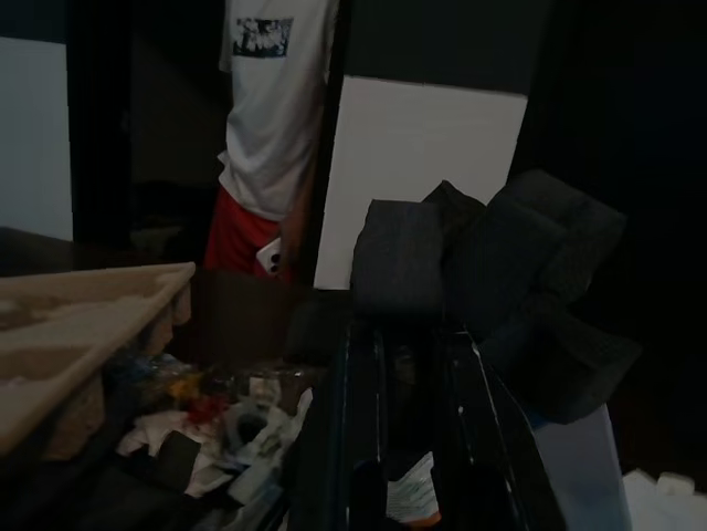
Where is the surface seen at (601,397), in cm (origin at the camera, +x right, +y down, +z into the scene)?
(6.8, 3.7, 12.5)

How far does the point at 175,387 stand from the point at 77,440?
111 millimetres

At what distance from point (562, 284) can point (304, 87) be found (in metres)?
0.970

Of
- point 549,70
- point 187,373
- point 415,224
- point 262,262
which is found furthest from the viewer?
point 262,262

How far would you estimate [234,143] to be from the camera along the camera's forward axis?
3.598 feet

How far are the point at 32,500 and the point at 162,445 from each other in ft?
0.209

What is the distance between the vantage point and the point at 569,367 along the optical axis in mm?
123

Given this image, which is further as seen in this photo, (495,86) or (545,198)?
(495,86)

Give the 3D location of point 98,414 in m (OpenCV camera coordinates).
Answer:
(-0.150, 0.086, 0.259)

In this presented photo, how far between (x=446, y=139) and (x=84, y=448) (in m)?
0.773

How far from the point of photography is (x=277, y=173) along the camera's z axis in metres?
1.071

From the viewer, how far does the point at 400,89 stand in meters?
0.882

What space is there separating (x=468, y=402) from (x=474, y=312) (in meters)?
0.036

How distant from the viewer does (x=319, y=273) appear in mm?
1016

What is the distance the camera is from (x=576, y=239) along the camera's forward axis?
0.115m

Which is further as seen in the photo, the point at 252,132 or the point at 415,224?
the point at 252,132

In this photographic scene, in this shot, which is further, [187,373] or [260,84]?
[260,84]

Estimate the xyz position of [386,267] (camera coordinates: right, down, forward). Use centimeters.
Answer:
(0.7, 0.0, 10.4)

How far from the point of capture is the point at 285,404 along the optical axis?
0.377 meters

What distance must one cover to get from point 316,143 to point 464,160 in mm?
359

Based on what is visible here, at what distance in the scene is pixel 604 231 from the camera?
116mm

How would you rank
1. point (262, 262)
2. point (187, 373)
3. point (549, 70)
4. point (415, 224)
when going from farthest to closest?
point (262, 262) → point (549, 70) → point (187, 373) → point (415, 224)

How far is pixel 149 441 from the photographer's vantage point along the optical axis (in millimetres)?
302
